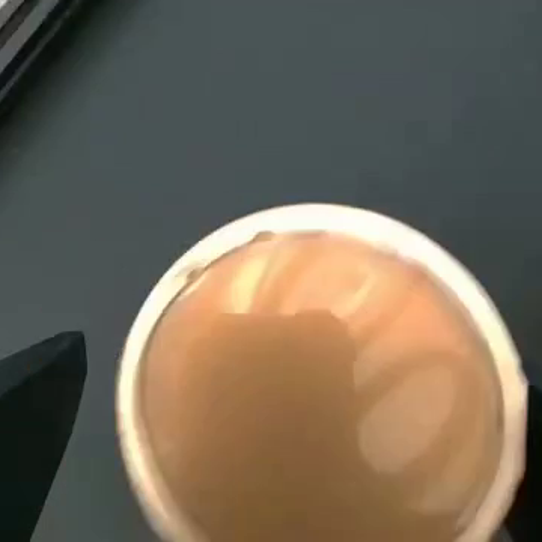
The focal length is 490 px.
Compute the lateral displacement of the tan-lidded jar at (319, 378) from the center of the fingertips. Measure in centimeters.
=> 0.7 cm right
